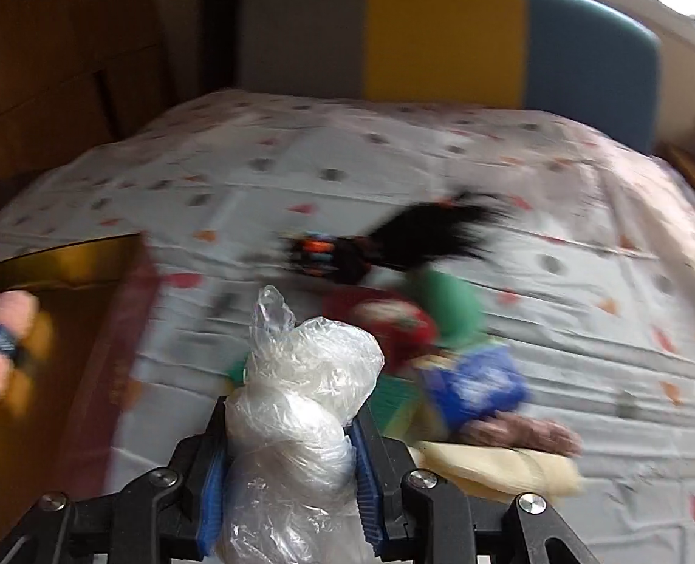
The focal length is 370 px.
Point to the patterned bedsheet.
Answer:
[627,432]

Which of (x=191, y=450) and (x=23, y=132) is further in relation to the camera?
(x=23, y=132)

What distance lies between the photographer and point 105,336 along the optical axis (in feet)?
0.686

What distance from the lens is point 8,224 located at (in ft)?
1.480

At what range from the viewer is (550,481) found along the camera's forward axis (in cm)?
16.7

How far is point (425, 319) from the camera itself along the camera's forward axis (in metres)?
0.249

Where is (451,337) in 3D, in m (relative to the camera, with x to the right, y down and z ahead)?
(0.079, 0.040, 0.272)

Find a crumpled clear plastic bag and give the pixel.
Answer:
(305, 432)

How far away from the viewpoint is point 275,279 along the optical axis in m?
0.324

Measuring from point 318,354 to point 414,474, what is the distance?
0.041 metres

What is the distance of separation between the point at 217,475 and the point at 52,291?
37.8 cm

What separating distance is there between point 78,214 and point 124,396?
0.364 metres

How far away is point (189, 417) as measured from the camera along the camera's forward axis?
0.225 metres

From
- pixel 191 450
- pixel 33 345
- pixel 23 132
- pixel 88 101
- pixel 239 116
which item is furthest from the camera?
pixel 88 101

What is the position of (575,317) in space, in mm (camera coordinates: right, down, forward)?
(219, 29, 308)

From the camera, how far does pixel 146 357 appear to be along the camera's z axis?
26.2cm

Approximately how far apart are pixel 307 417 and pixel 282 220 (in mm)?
335

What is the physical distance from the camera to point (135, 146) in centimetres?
62.8

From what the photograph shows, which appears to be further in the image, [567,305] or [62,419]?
[567,305]
